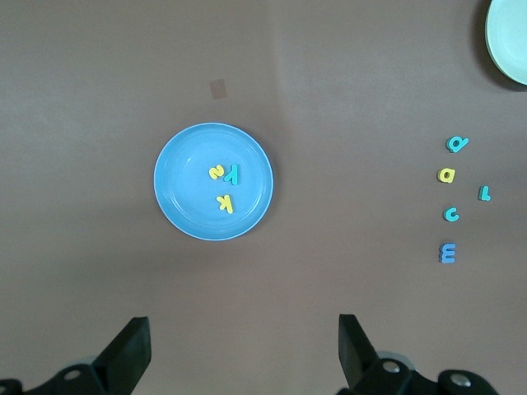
Query: how far is the hand from the blue plate located at (x=185, y=187) at the finger tips
Result: 41.4 cm
